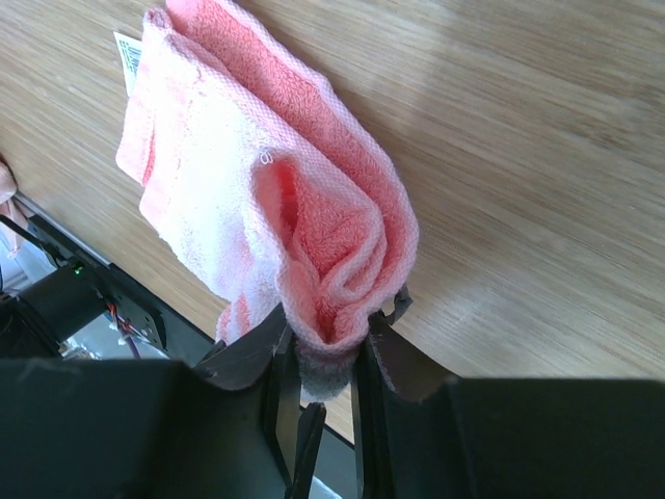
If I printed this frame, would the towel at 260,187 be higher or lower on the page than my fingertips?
higher
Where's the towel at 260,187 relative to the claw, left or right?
left
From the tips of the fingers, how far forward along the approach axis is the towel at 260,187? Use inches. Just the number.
0.6
